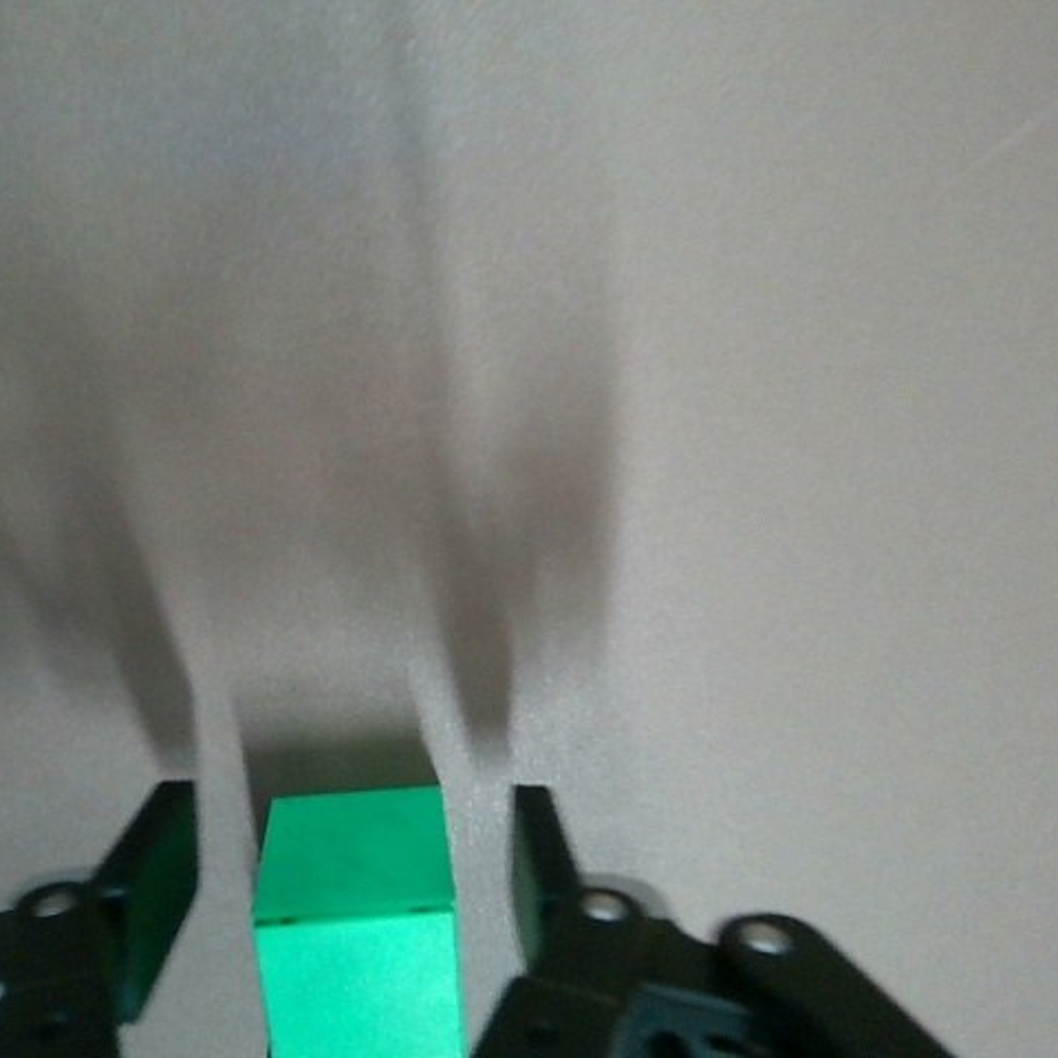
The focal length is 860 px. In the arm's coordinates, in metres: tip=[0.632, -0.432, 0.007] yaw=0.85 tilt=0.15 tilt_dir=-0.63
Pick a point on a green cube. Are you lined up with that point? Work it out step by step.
Green cube: pixel (353, 929)
Going straight down, the gripper lands at: (354, 861)
Offset right in the picture ≈ 0.002 m
Offset up in the picture ≈ 0.008 m (measured parallel to the ground, though from here the point appears below the landing spot)
Picture right, in the arm's axes = (cos(yaw), sin(yaw)) = (cos(0.85), sin(0.85)) = (0.660, 0.751)
Picture up, in the arm's axes = (-sin(yaw), cos(yaw)) = (-0.751, 0.660)
Move = offset right × picture right + offset up × picture up = 0.002 × (0.660, 0.751) + 0.008 × (-0.751, 0.660) = (-0.005, 0.007) m
Goal = tip + move = (0.632, -0.432) + (-0.005, 0.007) = (0.627, -0.425) m
Length of the move = √((-0.005)² + 0.007²) = 0.009 m
Lined up (within 0.02 m)? 0.009 < 0.02, so yes
